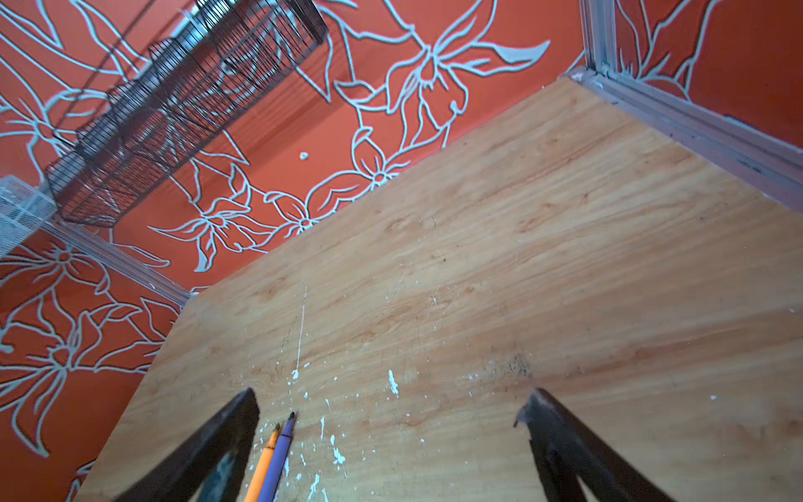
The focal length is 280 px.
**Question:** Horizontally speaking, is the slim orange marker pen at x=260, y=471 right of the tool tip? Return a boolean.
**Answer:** False

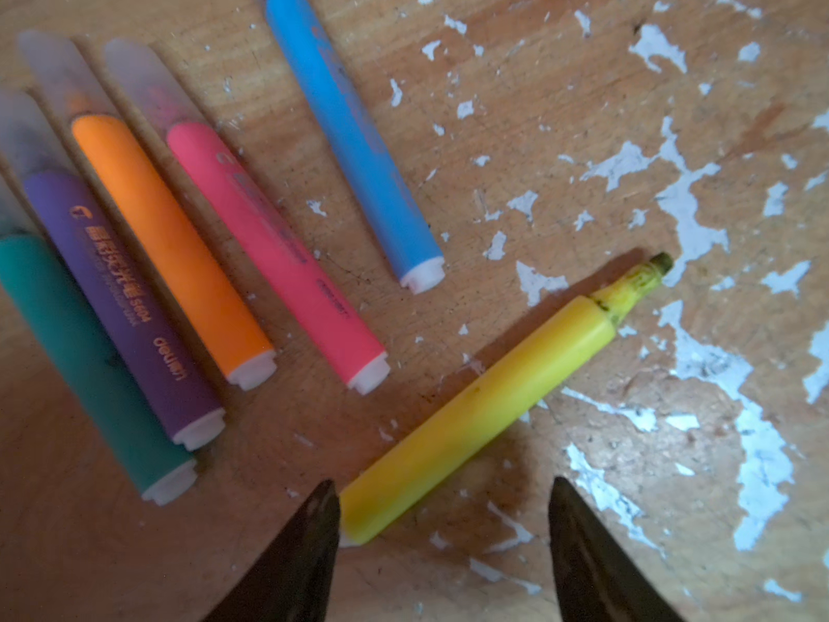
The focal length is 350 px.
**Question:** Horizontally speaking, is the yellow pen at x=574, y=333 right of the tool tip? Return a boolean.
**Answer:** True

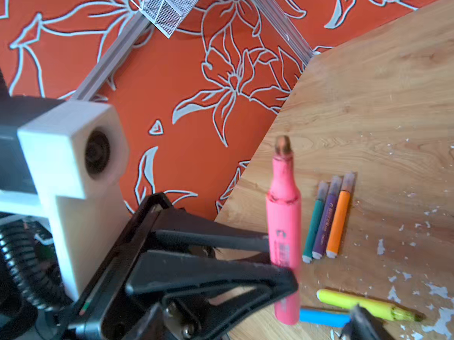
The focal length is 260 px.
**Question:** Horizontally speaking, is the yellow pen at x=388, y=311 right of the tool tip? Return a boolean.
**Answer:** True

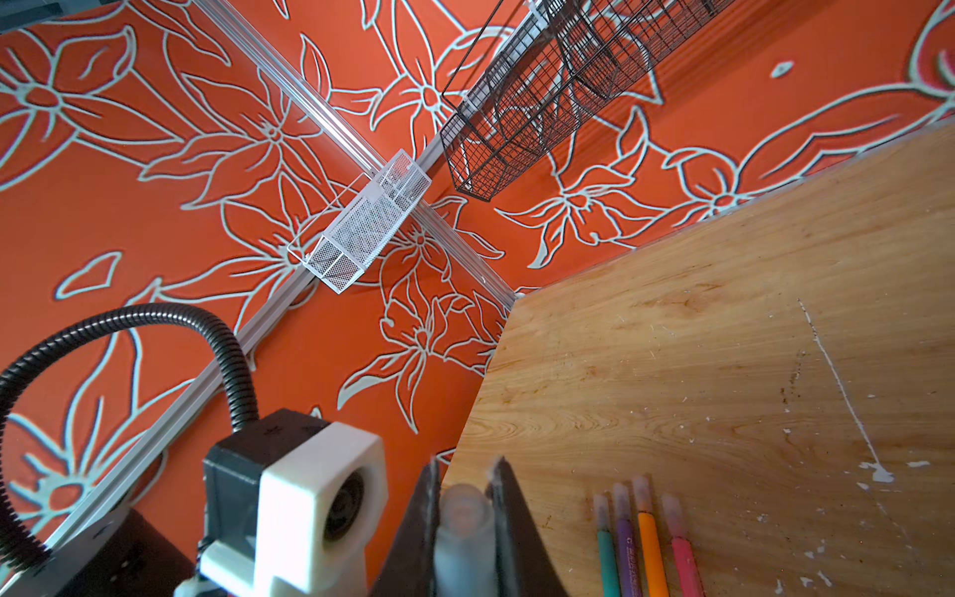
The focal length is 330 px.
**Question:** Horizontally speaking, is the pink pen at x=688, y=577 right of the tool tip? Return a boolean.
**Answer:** True

